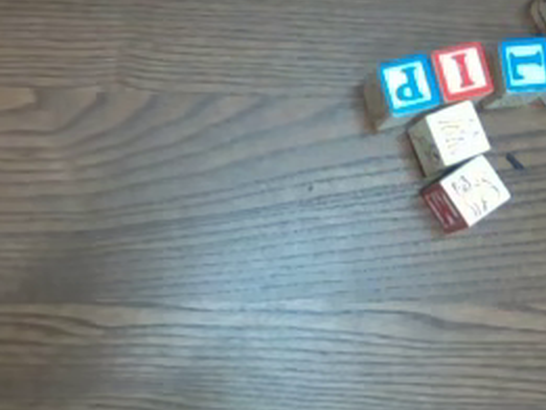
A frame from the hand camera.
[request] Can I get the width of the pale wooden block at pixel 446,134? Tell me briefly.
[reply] The width of the pale wooden block at pixel 446,134 is 3.7 cm.
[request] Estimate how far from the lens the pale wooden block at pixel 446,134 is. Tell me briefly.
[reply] From the lens, the pale wooden block at pixel 446,134 is about 37.6 cm away.
